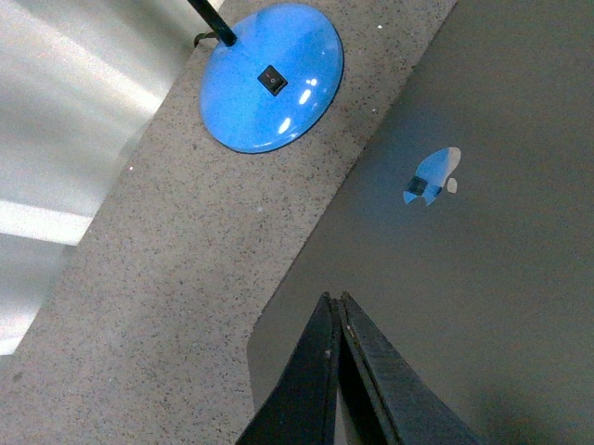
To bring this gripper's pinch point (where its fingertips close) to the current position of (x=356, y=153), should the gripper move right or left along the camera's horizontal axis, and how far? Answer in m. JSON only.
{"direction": "right", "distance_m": 0.034}

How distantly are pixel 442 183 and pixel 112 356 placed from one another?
1.033 ft

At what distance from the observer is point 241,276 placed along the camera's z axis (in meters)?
0.294

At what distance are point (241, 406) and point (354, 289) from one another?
12.0 centimetres

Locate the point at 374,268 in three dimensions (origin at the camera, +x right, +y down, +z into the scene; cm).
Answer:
(5.1, 2.6, 24.3)

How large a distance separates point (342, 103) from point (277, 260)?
0.436 feet

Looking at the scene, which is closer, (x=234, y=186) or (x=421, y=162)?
(x=421, y=162)

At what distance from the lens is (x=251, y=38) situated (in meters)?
0.311

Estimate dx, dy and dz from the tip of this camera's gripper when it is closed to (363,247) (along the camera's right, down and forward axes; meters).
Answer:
(0.035, -0.006, 0.148)

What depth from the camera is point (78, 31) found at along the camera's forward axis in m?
0.300

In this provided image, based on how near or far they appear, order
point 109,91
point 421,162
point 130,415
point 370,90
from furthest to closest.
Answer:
point 109,91
point 130,415
point 370,90
point 421,162

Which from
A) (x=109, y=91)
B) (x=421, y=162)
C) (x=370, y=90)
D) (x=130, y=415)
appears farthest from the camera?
(x=109, y=91)

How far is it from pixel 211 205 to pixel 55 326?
22.1 centimetres

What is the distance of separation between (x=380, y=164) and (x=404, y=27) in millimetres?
114

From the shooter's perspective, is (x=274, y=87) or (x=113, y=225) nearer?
(x=274, y=87)

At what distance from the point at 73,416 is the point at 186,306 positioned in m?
0.160

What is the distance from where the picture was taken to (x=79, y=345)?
35.8 centimetres

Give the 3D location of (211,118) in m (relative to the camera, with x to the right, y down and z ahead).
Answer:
(-0.077, -0.099, 0.331)

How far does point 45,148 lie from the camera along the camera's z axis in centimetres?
34.0

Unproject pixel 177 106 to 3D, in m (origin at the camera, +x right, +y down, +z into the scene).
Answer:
(-0.121, -0.124, 0.374)

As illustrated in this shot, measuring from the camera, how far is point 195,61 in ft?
1.244

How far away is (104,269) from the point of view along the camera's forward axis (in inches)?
14.42

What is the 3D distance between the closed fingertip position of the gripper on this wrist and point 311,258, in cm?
16.4

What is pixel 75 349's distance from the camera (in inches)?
14.13

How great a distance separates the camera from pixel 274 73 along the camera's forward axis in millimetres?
282

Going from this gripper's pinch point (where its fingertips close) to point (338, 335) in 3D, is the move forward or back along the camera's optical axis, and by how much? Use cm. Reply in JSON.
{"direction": "back", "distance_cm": 2.2}
